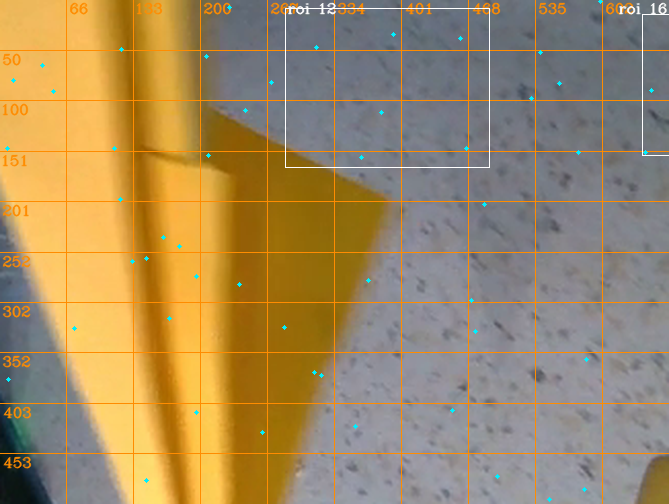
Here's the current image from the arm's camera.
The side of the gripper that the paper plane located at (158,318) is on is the left.
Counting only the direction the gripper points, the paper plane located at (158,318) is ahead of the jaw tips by 2.8 cm.
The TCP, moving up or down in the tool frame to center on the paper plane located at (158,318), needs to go 0.6 cm up.
